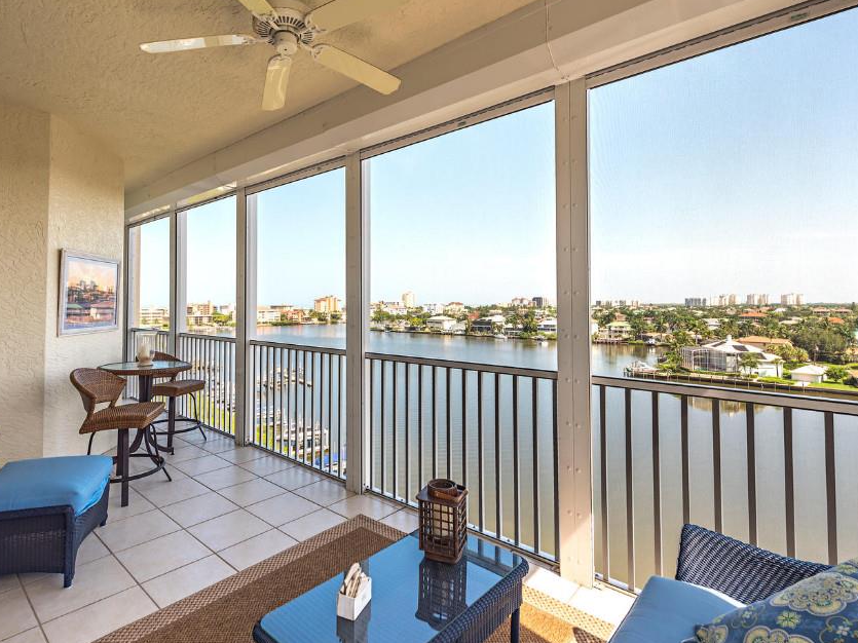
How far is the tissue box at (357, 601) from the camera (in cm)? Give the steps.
Edge pixels: (370, 577), (338, 616)
True size ≈ 15.5 cm
Apparent size = √((370 - 338)² + (616 - 577)²) = 50 px
Focal length ≈ 440 px
Distance = focal length × true size / apparent size = 440 × 15.5 / 50 = 136.4 cm
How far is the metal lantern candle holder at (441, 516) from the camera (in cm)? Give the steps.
Edge pixels: (441, 478), (441, 563)
True size ≈ 32.2 cm
Apparent size = 563 - 478 = 85 px
Distance = focal length × true size / apparent size = 440 × 32.2 / 85 = 166.7 cm
